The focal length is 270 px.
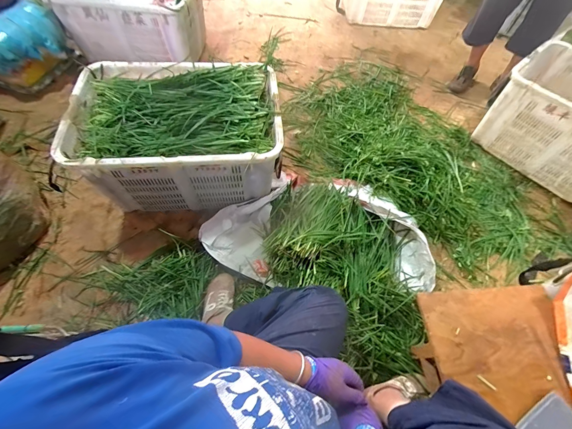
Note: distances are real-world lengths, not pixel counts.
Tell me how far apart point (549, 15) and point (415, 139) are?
2.748ft

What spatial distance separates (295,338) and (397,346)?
0.487m

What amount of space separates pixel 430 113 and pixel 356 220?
916 mm

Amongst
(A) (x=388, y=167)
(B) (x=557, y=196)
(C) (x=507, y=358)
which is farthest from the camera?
(B) (x=557, y=196)

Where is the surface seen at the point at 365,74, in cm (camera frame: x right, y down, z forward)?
(48.6, -85.7, 166.6)

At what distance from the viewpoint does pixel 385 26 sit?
2.053 meters

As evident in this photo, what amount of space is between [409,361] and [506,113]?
1171 mm

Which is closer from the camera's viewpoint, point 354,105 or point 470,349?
point 470,349

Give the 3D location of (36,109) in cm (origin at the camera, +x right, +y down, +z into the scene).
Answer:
(-117.7, -49.8, 128.5)

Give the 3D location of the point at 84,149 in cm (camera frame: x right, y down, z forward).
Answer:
(-64.1, -20.7, 86.8)

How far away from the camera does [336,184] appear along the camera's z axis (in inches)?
47.04

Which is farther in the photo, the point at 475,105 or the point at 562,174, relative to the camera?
the point at 475,105

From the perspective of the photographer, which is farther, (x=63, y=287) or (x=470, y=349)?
(x=63, y=287)

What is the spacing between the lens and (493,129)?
130.8 centimetres

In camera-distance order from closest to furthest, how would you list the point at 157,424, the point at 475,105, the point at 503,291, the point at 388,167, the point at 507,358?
the point at 157,424 < the point at 507,358 < the point at 503,291 < the point at 388,167 < the point at 475,105

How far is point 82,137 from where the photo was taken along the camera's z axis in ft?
2.727

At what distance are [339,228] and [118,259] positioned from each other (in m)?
0.832

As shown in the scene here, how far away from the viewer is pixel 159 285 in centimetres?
94.9

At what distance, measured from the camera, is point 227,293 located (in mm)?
913

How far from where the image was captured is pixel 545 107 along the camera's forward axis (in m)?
1.110

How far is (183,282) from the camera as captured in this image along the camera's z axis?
943mm

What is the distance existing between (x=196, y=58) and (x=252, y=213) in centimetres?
113.3

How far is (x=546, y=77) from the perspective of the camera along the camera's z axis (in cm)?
139.6
